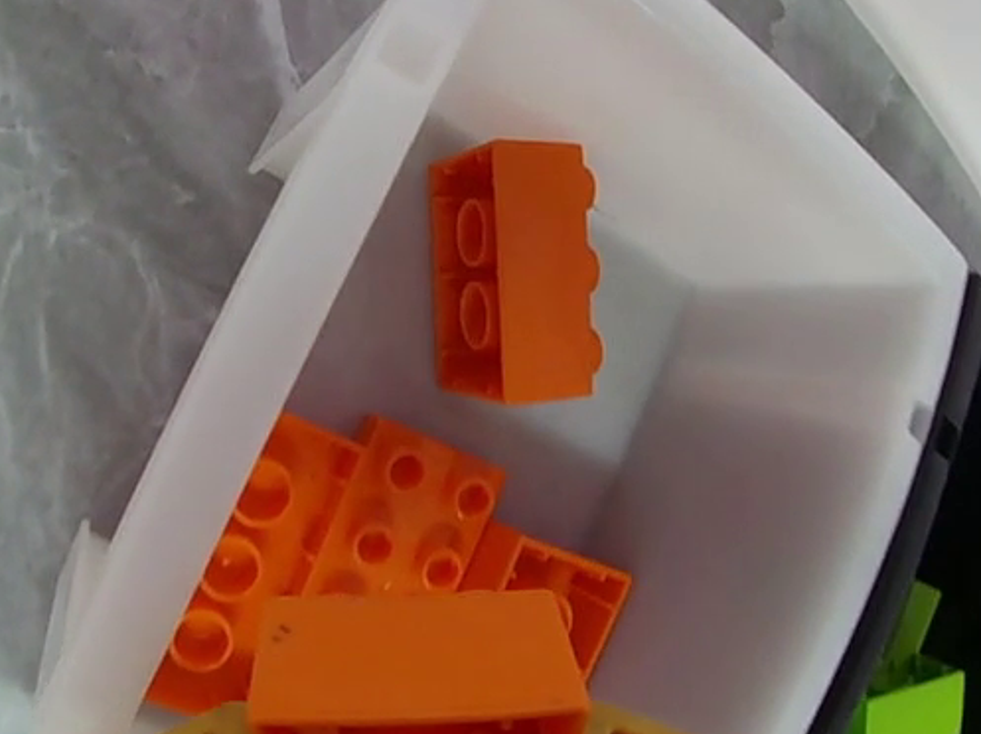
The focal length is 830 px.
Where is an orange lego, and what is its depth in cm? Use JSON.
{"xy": [516, 271], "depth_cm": 14.8}
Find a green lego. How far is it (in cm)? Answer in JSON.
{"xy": [910, 711], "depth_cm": 16.3}
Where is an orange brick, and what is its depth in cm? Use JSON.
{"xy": [510, 561], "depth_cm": 16.1}
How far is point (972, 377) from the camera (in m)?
0.13
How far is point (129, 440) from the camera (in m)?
0.16
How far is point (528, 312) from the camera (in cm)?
14.9
